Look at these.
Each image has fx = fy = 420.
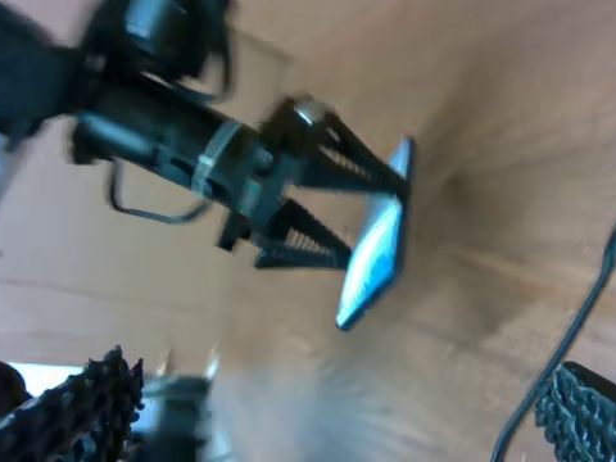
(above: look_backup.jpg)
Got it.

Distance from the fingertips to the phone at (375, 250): 17.2 cm.
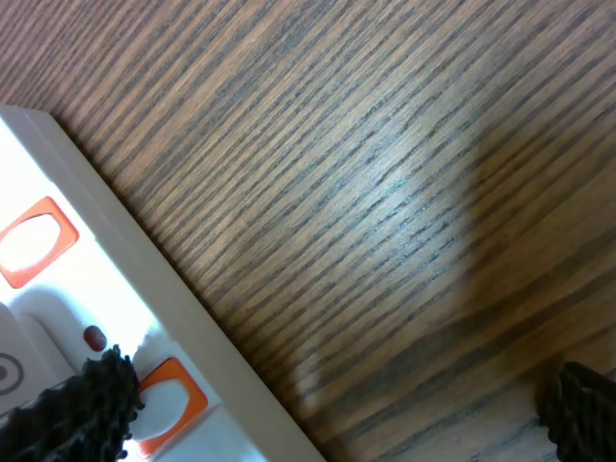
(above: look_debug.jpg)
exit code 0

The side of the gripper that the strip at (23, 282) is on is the left.
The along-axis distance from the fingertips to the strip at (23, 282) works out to 1.9 cm.
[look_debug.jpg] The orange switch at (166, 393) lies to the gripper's left.
